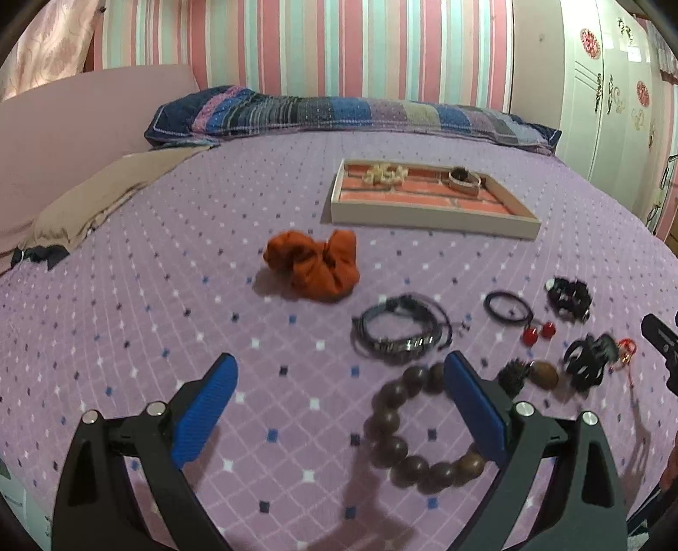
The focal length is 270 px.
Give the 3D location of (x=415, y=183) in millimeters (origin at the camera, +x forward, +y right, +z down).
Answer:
(515, 157, -191)

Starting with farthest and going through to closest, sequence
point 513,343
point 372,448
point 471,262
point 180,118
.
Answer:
1. point 180,118
2. point 471,262
3. point 513,343
4. point 372,448

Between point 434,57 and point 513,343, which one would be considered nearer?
point 513,343

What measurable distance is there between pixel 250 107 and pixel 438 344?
136.2 centimetres

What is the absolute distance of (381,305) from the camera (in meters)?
0.23

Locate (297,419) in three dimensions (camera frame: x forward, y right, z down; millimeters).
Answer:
(160, -28, 96)

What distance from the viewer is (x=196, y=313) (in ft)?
0.76

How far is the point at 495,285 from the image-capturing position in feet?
0.86

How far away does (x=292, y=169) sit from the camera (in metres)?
0.60

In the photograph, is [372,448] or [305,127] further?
[305,127]

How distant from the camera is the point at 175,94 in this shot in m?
1.11

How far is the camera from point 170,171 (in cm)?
67.3

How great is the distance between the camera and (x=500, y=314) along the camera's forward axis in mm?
223

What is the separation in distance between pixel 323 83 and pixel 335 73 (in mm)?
104

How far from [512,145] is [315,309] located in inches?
57.29

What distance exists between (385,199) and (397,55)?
1.61 meters

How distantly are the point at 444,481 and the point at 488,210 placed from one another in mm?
447

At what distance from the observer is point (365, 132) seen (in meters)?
1.01

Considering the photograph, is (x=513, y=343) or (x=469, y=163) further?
(x=469, y=163)

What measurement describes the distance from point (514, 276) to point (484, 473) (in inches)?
9.05

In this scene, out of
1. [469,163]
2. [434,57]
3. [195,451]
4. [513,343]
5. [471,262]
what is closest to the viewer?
[195,451]

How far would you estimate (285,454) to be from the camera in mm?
142

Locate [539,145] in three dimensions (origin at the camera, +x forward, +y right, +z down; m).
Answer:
(1.064, 1.133, -0.737)
